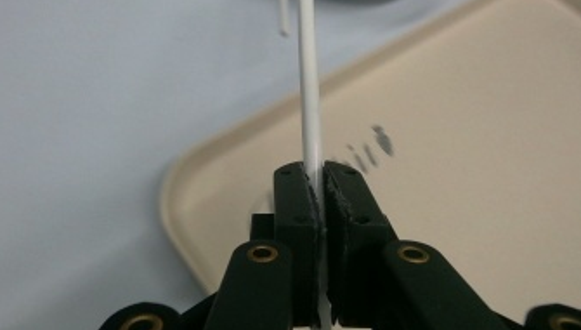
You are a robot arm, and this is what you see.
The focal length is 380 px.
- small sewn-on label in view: NO.
